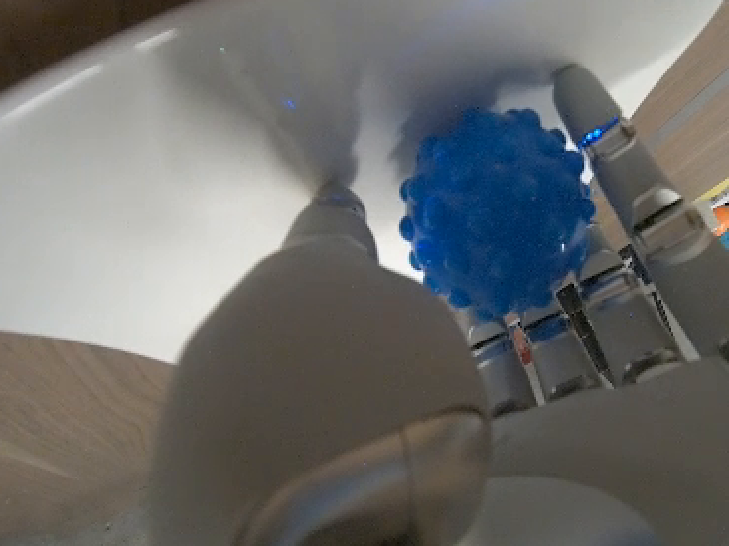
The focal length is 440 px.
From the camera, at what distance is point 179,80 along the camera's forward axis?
3.47 inches

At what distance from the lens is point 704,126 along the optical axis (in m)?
0.244

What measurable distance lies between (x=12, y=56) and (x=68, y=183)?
21 mm

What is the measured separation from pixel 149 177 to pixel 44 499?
0.524 meters

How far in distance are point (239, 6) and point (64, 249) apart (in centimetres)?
7.2

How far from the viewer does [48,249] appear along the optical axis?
11.8cm

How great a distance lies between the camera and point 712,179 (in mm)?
378

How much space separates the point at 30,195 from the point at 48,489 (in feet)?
1.530

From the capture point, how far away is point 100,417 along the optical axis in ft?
1.077

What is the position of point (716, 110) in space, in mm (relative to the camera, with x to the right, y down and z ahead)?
(211, -91, 227)

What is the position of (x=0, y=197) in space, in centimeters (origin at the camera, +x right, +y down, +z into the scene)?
(-6.5, -1.3, 10.0)

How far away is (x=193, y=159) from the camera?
105mm

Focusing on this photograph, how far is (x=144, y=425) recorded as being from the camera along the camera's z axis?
393 millimetres

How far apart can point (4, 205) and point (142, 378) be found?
20.6 cm

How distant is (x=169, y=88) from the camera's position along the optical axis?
0.292 ft

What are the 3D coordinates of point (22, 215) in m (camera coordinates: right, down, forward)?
(-0.066, -0.010, 0.106)

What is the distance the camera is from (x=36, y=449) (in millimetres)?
341

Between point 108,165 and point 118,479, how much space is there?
1.870 feet
